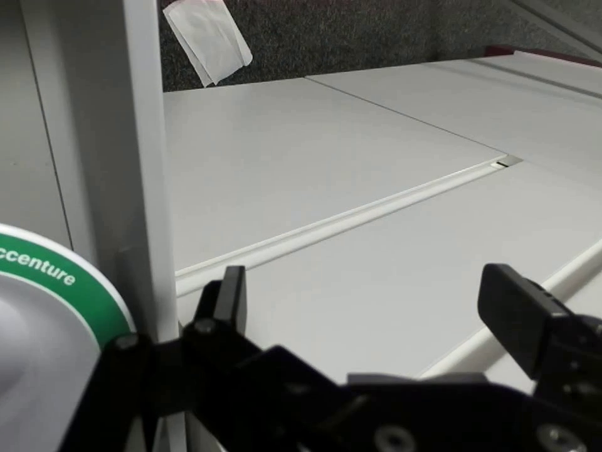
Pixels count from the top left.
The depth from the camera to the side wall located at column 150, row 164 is 0.166 m.
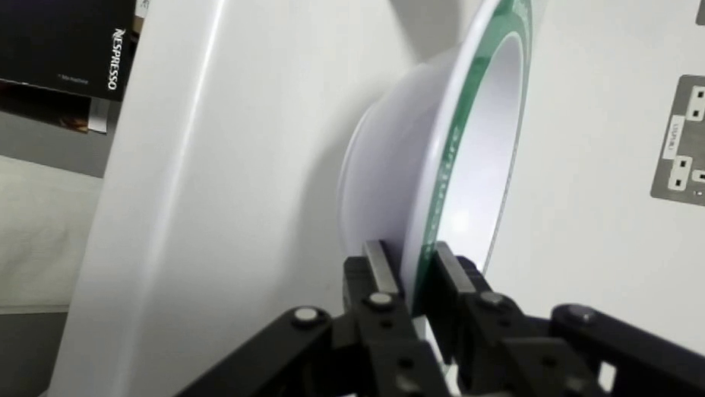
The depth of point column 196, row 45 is 0.174 m.
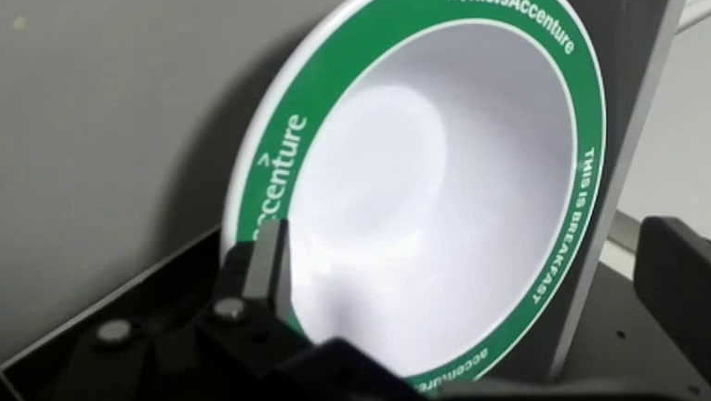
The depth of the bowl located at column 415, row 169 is 0.266 m.
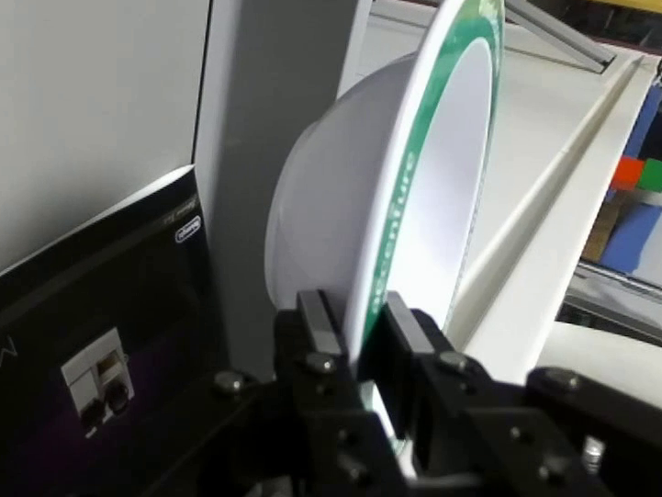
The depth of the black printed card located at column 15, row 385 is 0.248 m.
